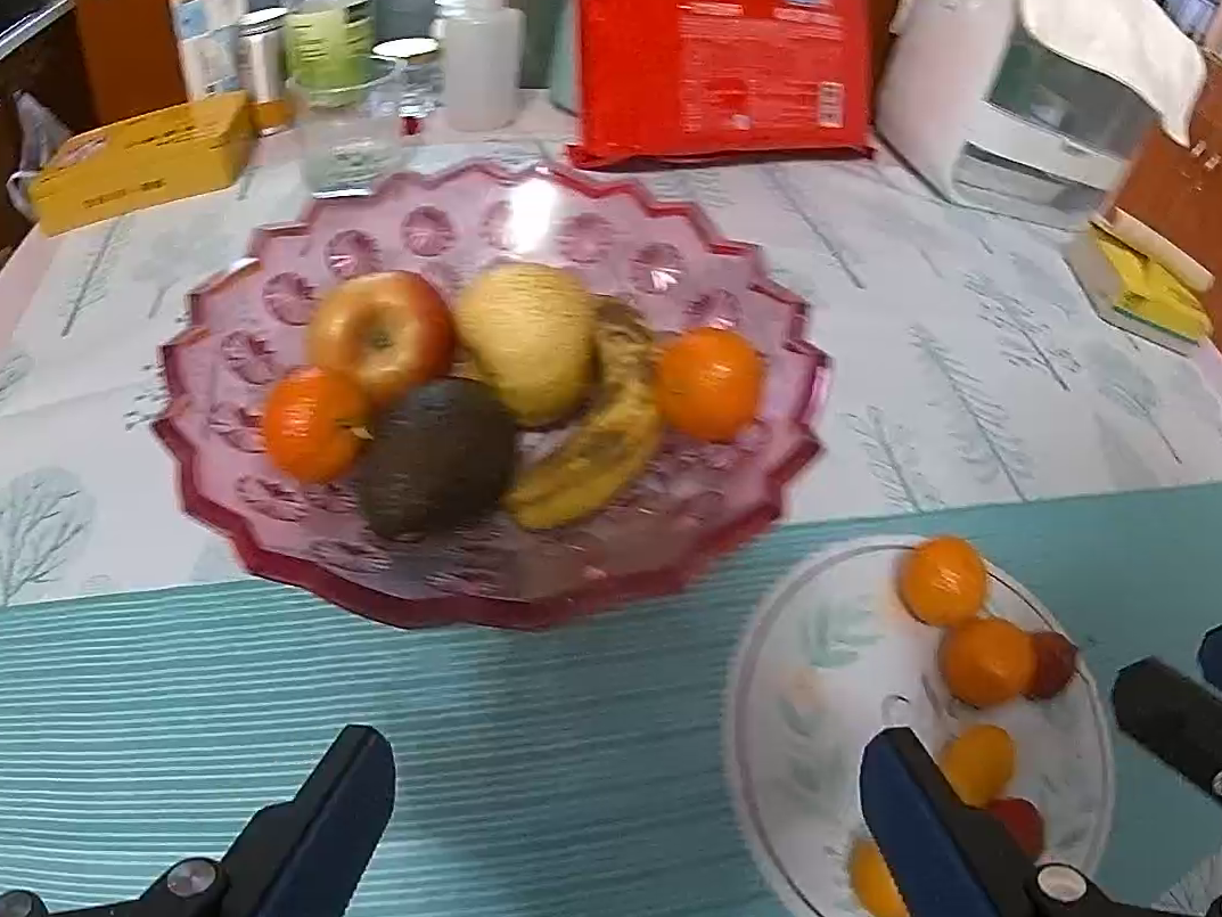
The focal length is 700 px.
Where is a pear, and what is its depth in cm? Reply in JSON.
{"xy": [527, 340], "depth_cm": 26.7}
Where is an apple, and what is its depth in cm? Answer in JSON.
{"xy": [379, 334], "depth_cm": 26.8}
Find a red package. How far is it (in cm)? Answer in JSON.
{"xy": [721, 83], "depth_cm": 43.9}
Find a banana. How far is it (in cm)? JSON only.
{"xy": [596, 465], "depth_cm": 27.0}
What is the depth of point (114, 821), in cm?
20.4
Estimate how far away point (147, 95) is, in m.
0.458
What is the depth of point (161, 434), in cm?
21.6
